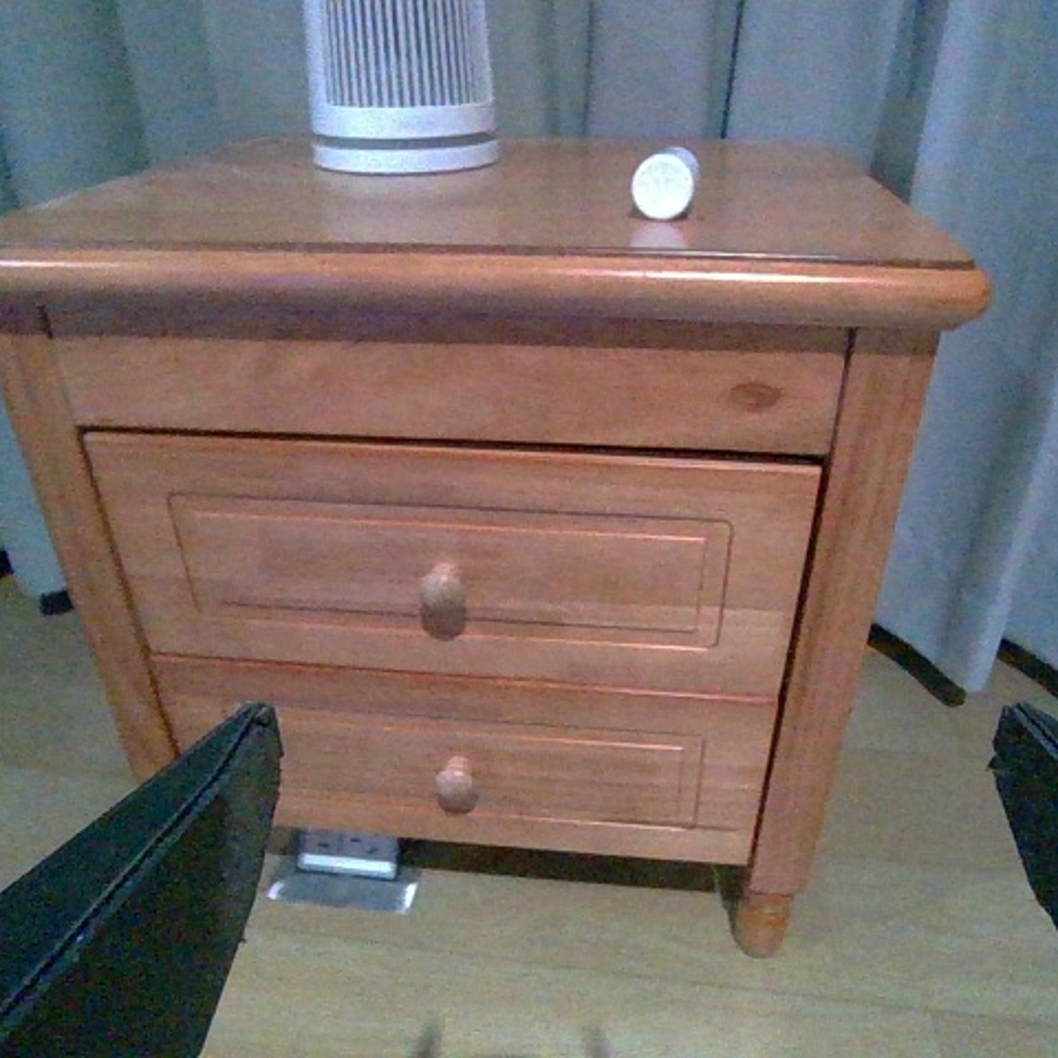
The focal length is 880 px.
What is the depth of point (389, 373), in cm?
41.0
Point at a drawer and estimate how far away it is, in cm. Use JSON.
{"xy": [616, 571], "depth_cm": 45.5}
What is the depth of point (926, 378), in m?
0.385
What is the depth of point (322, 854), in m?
0.695
